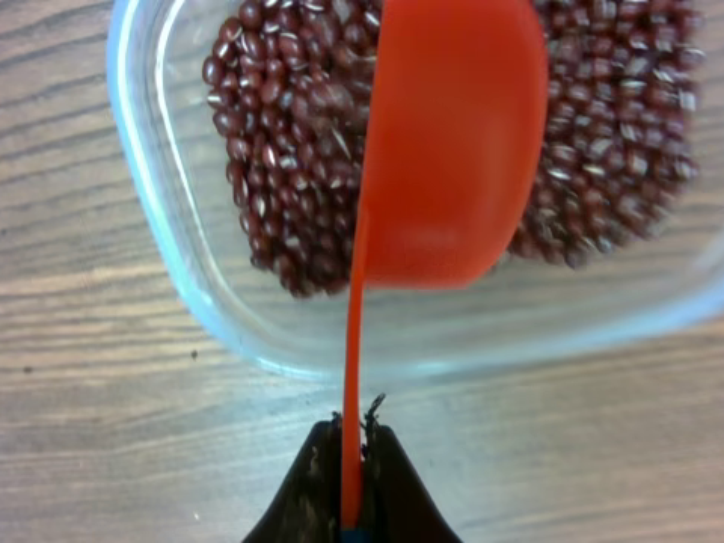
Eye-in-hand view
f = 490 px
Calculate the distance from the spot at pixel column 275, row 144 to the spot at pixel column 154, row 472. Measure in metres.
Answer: 0.187 metres
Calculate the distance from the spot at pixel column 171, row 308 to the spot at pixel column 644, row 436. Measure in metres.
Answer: 0.229 metres
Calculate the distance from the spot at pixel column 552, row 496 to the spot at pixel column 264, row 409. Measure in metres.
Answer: 0.154 metres
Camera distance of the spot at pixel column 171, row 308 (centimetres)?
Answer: 20.9 centimetres
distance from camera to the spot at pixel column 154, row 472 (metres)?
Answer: 0.243 metres
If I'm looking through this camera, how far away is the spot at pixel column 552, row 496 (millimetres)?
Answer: 249 millimetres
